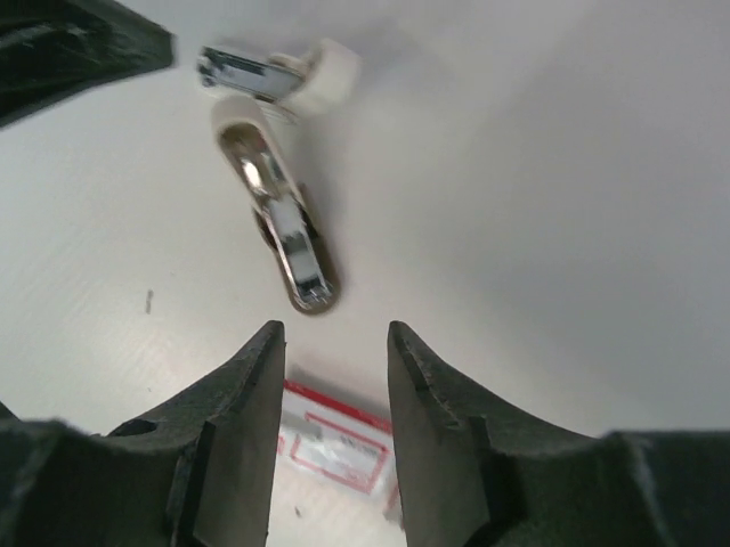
Q1. How much distance separates the camera from the surface at 446,147?
[A] 252 mm
[B] 176 mm
[C] 362 mm
A1. [A]

Q2. Camera-to-surface at 713,209 range?
[A] 533 mm
[B] 51 mm
[C] 244 mm
[D] 112 mm
A2. [C]

Q3. Quick one: the surface at 187,231 nearer the lens than the surface at 273,383?
[A] Yes
[B] No
A3. [B]

